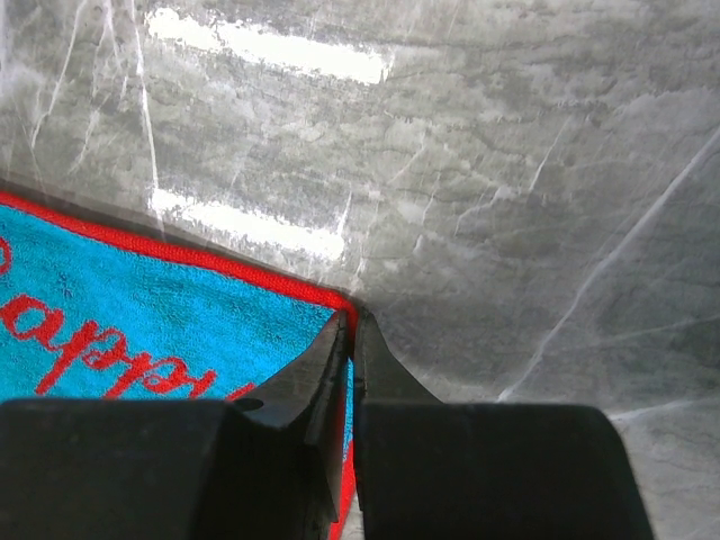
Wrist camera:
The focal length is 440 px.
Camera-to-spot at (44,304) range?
6.8 inches

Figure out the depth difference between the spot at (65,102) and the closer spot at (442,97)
0.9 inches

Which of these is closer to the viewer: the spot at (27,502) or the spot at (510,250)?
the spot at (27,502)

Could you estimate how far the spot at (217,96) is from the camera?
5.2 inches

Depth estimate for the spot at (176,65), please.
5.1 inches

